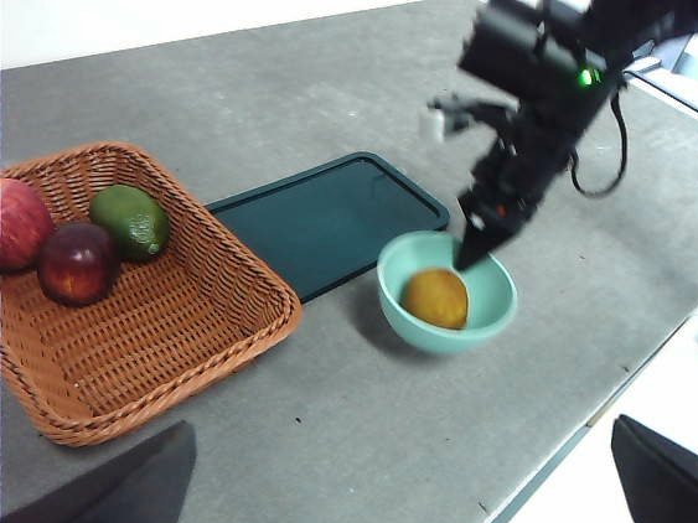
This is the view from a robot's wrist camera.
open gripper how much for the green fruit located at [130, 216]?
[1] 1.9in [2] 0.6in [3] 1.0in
1

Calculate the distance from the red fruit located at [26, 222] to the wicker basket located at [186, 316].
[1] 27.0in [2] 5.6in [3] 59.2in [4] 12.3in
2

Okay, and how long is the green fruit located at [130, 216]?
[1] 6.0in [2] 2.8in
2

